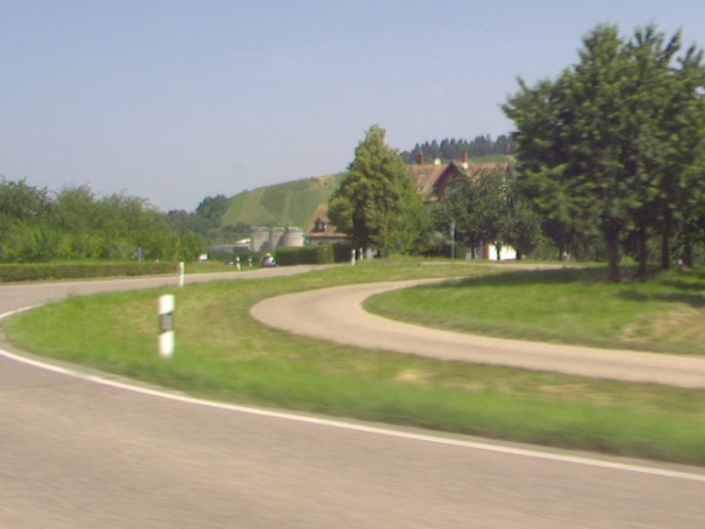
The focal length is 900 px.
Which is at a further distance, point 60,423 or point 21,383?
point 21,383

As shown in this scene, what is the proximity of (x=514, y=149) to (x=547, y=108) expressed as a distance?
7.67 feet

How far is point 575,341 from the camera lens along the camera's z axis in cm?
1629

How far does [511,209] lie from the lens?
78245 mm

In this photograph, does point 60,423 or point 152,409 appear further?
point 152,409

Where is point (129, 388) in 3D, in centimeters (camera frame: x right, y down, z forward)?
(-234, 128, 1052)

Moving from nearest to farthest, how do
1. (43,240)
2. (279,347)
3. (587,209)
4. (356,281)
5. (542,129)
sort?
(279,347)
(587,209)
(542,129)
(356,281)
(43,240)

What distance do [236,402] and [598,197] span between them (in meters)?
19.8

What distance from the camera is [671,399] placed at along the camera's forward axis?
959 cm

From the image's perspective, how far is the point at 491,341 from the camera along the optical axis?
56.4 ft

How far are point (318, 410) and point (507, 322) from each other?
10.7 m

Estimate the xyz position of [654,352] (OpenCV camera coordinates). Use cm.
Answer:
(514, 146, 1479)

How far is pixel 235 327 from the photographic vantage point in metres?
19.8

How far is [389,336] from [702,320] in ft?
22.0

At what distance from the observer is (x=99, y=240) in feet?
225

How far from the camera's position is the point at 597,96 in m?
26.9

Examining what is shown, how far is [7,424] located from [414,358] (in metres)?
7.11

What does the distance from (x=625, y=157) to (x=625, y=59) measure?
10.6 feet

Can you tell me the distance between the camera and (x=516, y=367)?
1305cm

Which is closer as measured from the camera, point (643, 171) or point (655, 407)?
point (655, 407)

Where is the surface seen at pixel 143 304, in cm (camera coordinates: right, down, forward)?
(-556, 104, 2643)

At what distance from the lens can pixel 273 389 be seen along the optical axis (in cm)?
930

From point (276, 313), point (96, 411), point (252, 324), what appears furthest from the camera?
point (276, 313)
